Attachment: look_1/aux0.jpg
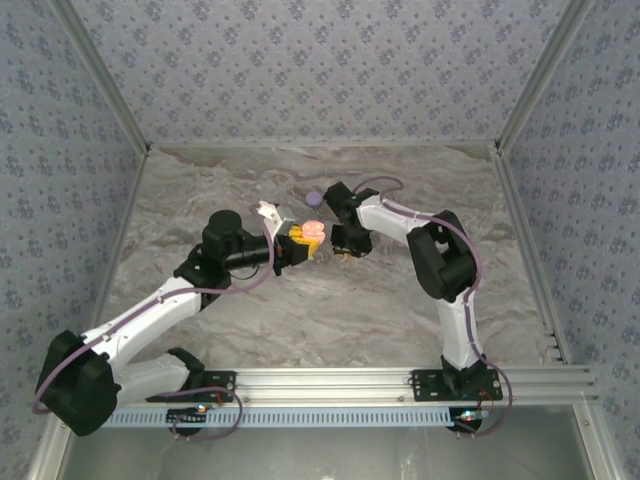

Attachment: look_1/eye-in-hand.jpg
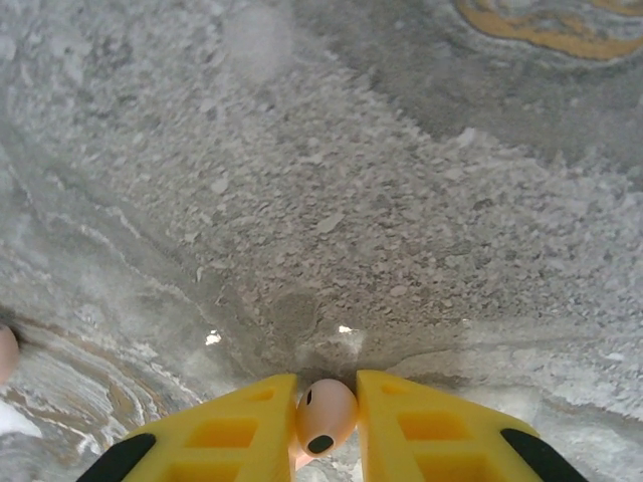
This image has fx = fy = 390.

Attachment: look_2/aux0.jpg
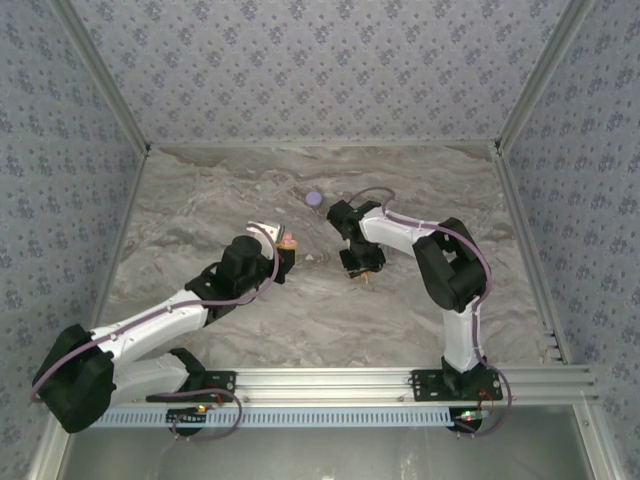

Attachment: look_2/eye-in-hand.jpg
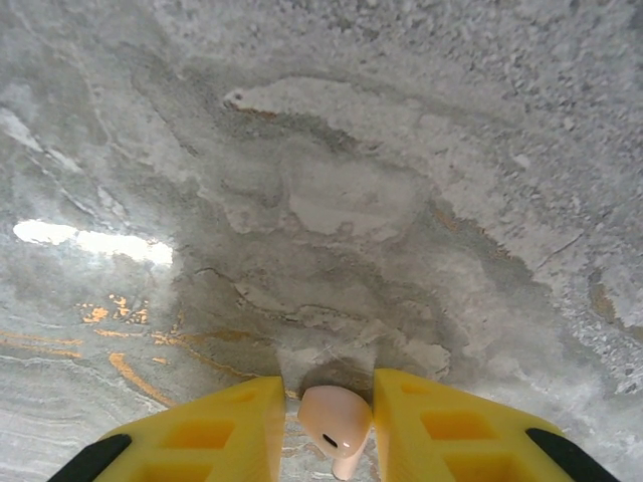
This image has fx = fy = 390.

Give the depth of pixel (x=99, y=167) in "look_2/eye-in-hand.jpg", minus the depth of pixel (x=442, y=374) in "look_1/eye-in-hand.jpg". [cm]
-2.4cm
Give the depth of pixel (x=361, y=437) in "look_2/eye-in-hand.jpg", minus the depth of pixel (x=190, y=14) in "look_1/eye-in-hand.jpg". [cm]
2.1cm
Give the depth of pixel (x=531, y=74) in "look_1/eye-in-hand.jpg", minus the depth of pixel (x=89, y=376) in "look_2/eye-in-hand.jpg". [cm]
-2.1cm
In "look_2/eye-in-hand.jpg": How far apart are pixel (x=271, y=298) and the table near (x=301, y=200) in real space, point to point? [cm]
2.2cm
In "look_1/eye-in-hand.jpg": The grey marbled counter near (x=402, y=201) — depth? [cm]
7.5cm
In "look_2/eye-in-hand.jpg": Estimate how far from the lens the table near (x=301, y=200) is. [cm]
7.0cm
